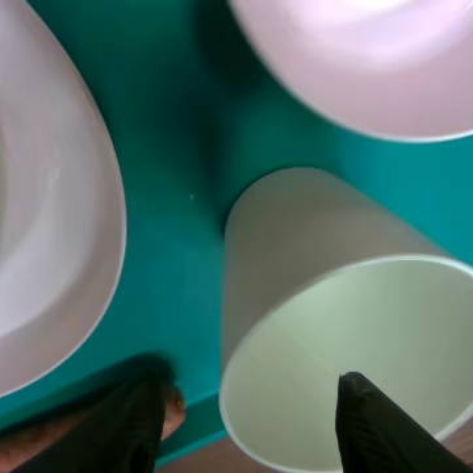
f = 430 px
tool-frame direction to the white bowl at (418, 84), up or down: Up.
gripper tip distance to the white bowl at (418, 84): 4.2 inches.
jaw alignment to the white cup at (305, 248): Right by 0.6 inches, then up by 0.8 inches.
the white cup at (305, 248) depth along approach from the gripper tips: 1.1 inches.
